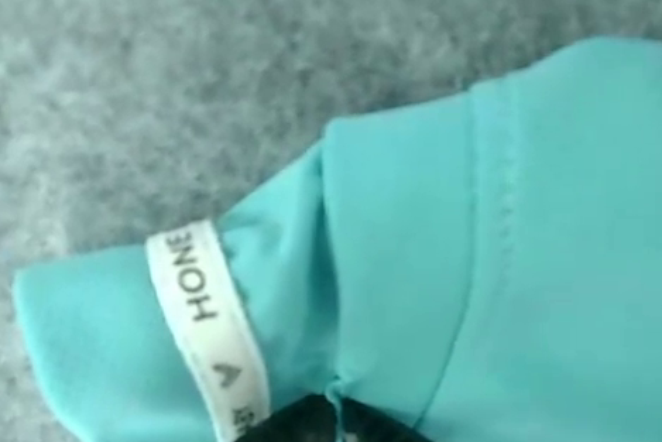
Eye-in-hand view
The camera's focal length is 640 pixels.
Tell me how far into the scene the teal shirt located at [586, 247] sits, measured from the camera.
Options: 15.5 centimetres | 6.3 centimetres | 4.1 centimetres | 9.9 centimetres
9.9 centimetres
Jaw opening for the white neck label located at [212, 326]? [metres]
0.011 metres.
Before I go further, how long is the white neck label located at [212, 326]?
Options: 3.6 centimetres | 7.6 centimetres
3.6 centimetres
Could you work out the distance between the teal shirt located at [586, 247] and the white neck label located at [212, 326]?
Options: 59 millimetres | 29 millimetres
59 millimetres
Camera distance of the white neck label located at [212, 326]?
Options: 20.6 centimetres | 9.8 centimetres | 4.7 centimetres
9.8 centimetres
